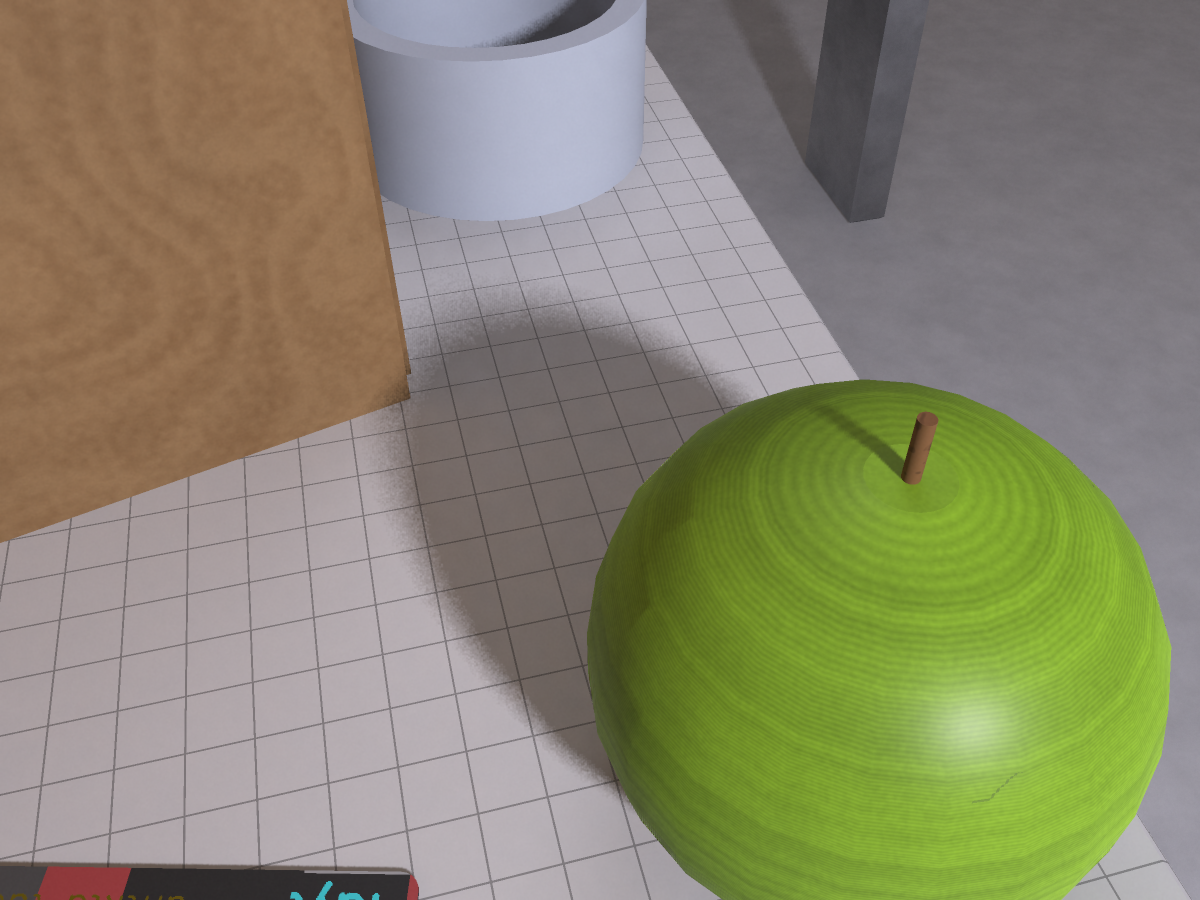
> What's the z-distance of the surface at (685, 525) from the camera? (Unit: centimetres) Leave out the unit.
14.3
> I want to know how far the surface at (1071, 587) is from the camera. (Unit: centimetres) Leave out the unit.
13.1
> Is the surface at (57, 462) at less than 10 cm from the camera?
nope
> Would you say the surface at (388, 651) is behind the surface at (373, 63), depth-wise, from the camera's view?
nope
